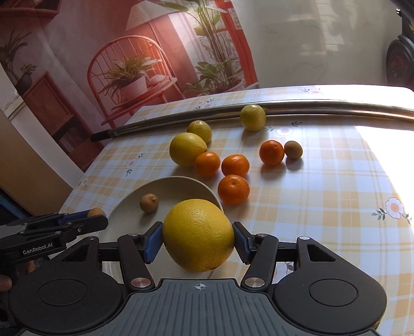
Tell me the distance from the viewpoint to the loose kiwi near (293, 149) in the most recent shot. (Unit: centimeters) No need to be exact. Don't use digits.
twenty-four centimetres
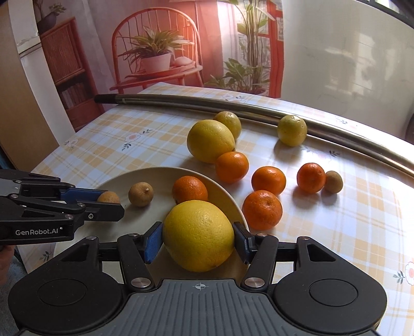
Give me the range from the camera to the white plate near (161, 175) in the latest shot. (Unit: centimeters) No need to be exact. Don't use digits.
twenty-two centimetres
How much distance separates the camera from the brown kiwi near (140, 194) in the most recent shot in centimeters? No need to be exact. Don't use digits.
twenty centimetres
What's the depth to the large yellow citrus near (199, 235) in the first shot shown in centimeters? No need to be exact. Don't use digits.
eleven centimetres
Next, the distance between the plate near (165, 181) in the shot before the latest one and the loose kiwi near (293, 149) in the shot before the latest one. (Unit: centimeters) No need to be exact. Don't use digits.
nineteen centimetres
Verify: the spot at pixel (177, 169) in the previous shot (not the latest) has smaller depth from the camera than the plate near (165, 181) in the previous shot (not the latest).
no
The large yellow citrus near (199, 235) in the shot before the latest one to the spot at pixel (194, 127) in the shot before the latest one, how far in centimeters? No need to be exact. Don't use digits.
twenty-five centimetres
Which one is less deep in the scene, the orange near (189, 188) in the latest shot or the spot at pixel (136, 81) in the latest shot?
the orange near (189, 188) in the latest shot
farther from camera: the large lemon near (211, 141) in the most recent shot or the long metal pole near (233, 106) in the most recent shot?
the long metal pole
